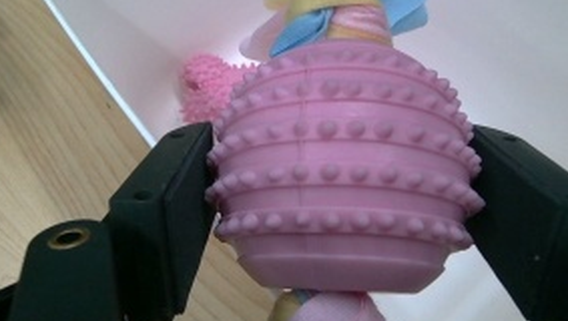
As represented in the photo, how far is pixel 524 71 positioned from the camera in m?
0.22

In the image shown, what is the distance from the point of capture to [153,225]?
0.225 feet

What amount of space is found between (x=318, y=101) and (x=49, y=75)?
0.31 metres

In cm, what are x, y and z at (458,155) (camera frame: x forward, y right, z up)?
(7.5, 3.1, 0.1)

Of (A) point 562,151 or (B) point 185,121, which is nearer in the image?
(A) point 562,151

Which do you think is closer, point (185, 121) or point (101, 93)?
point (185, 121)

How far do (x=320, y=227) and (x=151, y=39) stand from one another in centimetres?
22.4

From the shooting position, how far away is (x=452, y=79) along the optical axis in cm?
26.9

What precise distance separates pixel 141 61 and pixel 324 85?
0.21 metres

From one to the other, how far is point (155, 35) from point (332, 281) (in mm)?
226

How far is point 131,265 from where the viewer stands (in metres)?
0.07

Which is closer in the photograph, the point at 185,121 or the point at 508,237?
the point at 508,237

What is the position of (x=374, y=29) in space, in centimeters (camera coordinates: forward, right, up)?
(8.2, 1.7, 2.5)

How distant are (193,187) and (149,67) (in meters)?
0.20

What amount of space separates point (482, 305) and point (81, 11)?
0.808 feet

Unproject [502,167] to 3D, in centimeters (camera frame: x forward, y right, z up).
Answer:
(8.0, 4.1, -0.1)

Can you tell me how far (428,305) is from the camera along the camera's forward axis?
0.24m

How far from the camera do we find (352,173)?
6.6cm

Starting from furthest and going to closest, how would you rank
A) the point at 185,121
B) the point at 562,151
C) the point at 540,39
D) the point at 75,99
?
the point at 75,99, the point at 185,121, the point at 562,151, the point at 540,39

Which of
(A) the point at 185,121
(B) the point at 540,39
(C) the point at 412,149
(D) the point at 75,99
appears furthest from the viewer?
(D) the point at 75,99

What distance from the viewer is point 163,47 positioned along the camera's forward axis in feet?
0.88

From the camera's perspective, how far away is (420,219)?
2.69 inches

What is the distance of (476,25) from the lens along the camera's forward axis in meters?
0.23
